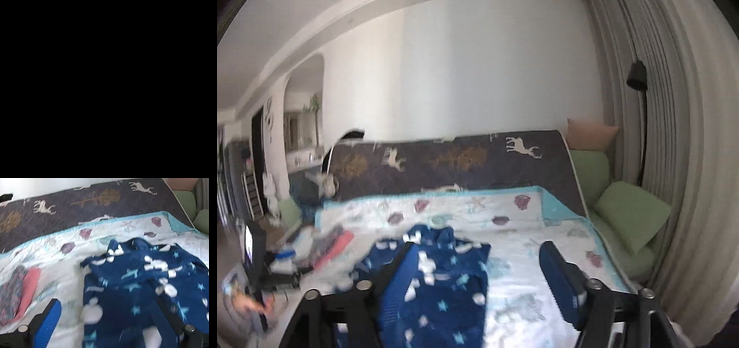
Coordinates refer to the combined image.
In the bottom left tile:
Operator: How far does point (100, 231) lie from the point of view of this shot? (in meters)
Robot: 0.890
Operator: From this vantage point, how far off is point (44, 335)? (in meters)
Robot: 0.073
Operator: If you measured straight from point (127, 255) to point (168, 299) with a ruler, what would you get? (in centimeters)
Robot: 20.7
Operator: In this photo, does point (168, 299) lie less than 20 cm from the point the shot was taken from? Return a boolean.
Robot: False
